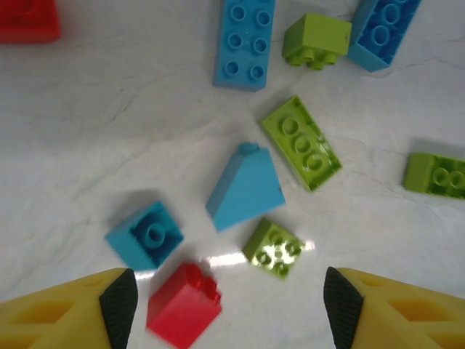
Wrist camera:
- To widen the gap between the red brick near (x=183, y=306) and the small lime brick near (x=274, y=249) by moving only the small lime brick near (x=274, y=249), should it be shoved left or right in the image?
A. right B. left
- A
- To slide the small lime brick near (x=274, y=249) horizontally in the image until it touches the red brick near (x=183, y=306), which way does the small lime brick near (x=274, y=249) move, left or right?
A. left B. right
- A
